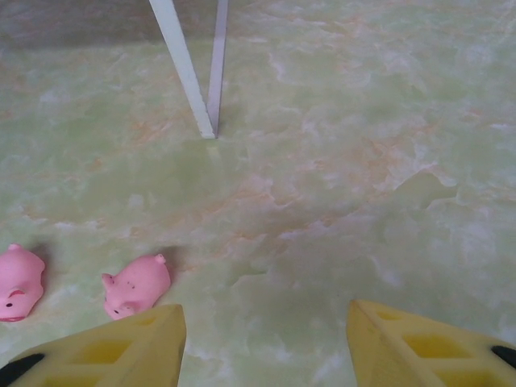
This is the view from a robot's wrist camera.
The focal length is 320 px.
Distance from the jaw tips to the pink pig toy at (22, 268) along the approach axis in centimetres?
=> 10.0 cm
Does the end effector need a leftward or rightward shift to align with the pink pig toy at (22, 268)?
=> left
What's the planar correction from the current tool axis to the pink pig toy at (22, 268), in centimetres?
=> left by 16.3 cm; down by 6.1 cm
